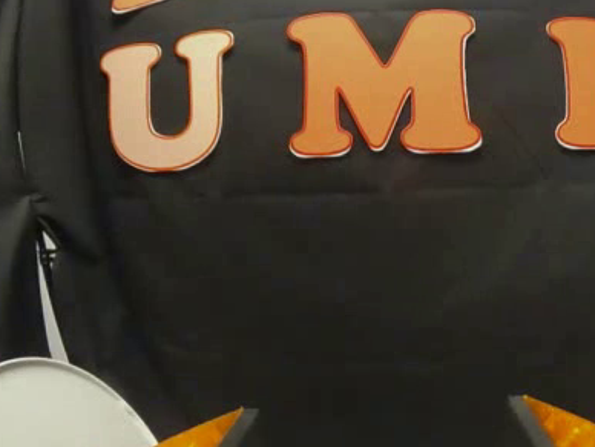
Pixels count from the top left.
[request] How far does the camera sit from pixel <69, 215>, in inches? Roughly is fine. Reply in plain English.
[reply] That's 50 inches.
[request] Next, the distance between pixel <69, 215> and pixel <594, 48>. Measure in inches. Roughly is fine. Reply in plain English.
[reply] Somewhere around 54 inches.
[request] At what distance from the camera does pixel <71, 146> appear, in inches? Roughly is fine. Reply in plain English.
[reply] The depth is 49 inches.
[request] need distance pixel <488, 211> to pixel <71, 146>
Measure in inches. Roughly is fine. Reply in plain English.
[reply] roughly 41 inches
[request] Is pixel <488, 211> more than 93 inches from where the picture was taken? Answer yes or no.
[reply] No.
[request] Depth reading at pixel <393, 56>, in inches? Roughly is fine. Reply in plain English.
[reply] Roughly 40 inches from the viewpoint.
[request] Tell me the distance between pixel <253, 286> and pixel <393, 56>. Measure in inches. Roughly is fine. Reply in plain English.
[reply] About 26 inches, straight-line.
